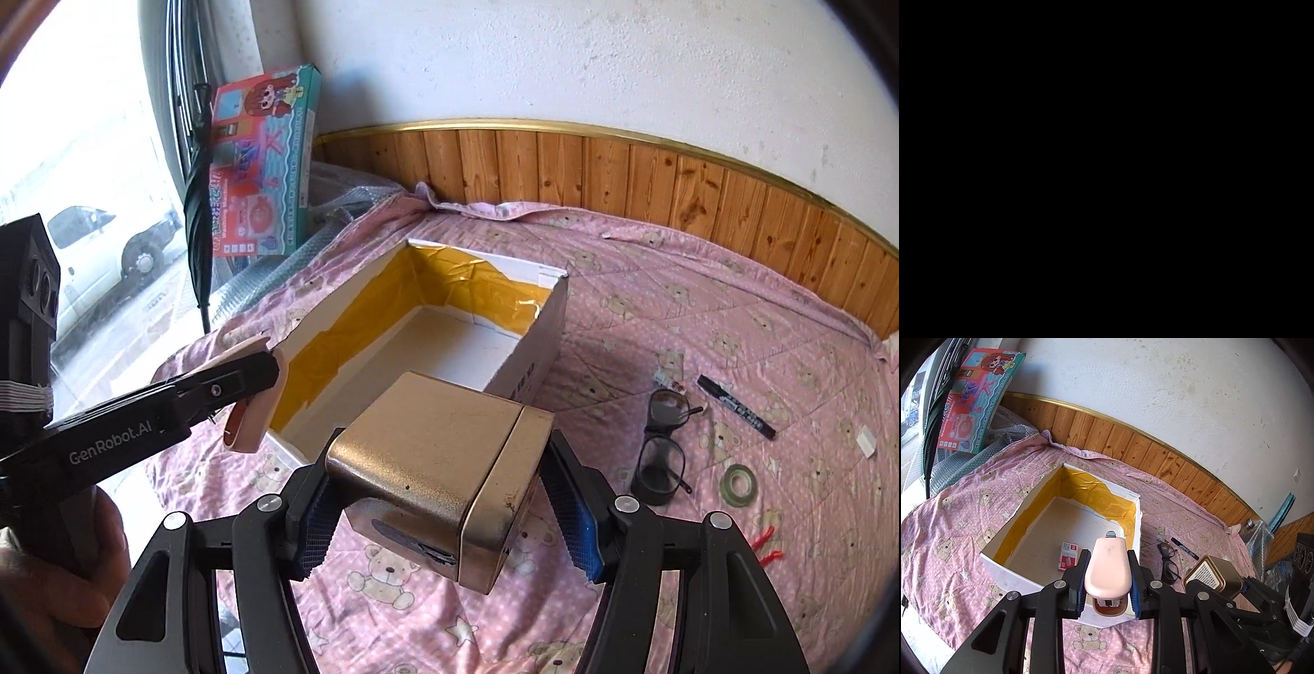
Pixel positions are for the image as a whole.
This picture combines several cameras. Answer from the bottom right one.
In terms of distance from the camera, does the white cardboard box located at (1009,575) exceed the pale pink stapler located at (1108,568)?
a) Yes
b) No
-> a
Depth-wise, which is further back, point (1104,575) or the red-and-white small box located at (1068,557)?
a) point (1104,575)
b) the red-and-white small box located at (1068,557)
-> b
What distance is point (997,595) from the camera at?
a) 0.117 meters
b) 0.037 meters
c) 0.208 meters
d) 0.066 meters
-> c
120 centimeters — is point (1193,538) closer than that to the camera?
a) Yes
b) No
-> a
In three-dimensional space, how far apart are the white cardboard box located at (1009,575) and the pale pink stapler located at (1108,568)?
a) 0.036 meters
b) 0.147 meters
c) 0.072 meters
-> b
